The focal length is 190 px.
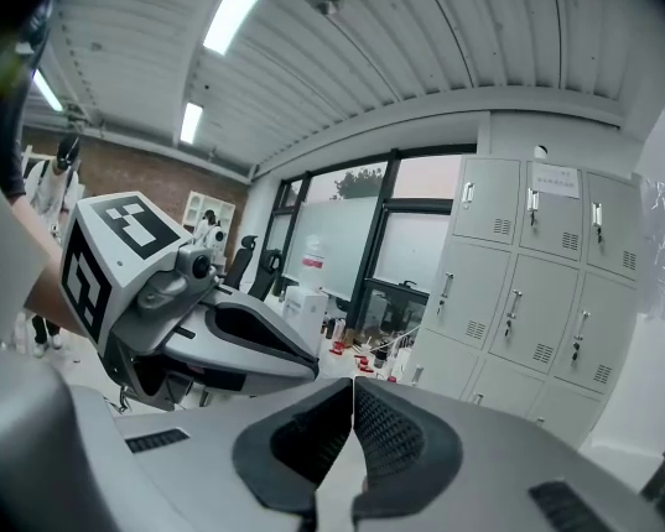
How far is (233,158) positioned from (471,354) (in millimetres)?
5223

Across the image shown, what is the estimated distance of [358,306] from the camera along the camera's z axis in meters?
1.999

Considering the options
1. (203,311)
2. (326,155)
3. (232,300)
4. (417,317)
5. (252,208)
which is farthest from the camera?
(252,208)

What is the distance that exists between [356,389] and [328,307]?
7.712 ft

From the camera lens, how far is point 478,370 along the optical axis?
56.2 centimetres

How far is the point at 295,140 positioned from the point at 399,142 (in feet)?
6.037

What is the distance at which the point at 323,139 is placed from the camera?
2.430 metres

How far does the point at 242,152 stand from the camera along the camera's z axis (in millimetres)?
3571

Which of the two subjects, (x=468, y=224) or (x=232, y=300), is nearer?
(x=232, y=300)

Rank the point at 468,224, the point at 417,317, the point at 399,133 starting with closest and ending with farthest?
the point at 468,224, the point at 417,317, the point at 399,133

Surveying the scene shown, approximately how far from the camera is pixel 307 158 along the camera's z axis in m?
2.910

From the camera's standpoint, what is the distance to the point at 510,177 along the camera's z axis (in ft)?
1.951

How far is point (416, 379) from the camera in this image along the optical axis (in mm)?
742

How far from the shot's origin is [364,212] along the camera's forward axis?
2199 mm

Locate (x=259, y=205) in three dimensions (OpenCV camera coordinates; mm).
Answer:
(-1554, -1283, 3873)

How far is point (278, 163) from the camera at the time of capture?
3.434m

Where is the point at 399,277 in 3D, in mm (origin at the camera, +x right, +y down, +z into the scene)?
(636, 107, 1713)

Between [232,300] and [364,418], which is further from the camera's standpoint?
[232,300]

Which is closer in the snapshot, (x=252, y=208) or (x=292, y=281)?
(x=292, y=281)

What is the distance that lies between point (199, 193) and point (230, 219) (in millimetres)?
932

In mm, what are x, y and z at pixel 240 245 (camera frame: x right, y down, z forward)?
(-2171, -506, 4307)

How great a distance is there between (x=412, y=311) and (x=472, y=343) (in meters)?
0.988

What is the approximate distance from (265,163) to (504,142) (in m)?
4.213
